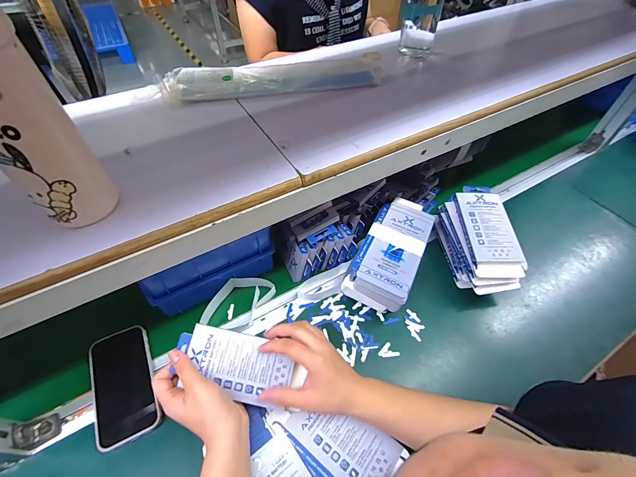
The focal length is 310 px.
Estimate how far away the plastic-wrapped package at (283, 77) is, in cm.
48.9
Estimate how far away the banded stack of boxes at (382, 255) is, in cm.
52.7
